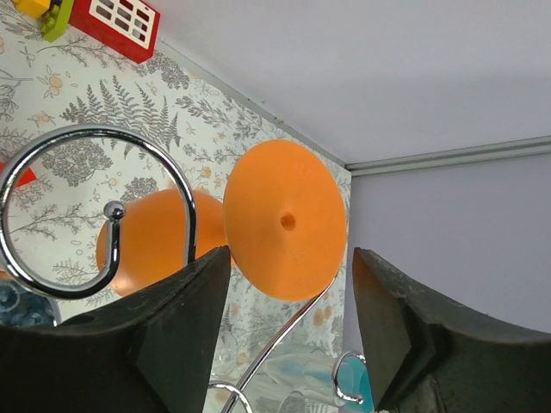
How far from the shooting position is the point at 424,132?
0.730 metres

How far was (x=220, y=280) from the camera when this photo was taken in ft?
0.476

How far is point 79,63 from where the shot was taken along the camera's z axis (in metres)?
0.434

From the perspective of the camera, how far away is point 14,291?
35.7cm

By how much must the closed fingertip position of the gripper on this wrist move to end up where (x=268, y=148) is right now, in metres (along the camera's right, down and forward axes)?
(-0.008, -0.047, 0.023)

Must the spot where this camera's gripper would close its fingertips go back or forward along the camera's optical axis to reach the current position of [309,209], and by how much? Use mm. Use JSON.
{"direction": "forward", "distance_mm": 35}

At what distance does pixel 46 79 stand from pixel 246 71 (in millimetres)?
282

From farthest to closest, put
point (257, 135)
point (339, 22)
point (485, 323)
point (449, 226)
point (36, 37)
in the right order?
point (449, 226)
point (257, 135)
point (339, 22)
point (36, 37)
point (485, 323)

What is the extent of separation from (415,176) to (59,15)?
2.421 ft

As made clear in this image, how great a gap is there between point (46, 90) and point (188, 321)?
1.325 ft

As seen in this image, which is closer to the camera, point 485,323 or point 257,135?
point 485,323

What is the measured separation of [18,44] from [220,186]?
30.1 centimetres

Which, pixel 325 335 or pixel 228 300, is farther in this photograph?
pixel 325 335

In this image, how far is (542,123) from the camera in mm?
646

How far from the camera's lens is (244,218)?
0.159m

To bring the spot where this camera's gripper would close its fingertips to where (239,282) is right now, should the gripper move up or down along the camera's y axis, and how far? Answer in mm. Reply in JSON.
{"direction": "down", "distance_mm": 104}

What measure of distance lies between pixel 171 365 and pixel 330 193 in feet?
0.408

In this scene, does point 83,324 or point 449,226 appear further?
point 449,226

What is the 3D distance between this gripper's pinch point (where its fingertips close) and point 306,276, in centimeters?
2.9

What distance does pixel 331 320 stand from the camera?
818 mm

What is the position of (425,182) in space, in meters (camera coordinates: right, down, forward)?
(0.349, -0.055, 0.842)

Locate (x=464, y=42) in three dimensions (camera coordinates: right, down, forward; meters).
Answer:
(0.246, -0.213, 0.469)

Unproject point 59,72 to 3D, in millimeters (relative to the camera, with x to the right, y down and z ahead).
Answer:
(-237, -147, 417)

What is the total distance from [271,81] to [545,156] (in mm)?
558

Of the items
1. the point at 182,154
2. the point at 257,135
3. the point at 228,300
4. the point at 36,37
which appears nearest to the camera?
the point at 36,37

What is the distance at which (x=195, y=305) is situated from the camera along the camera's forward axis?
11.2 cm

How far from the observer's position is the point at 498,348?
4.4 cm
